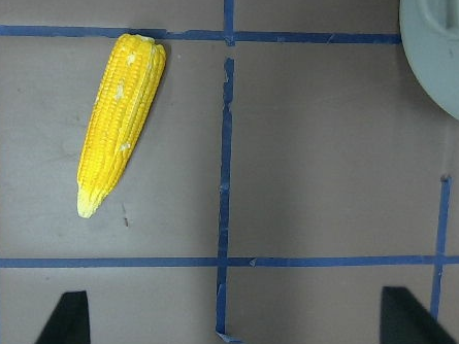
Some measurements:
Question: to point at the corn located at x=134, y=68 how must the gripper move in left right and up down
Roughly is fine.
Answer: Left by 7 centimetres; up by 8 centimetres

Question: What is the remaining forward travel for the fingers to reach the corn? Roughly is fine.
Answer: Approx. 29 centimetres

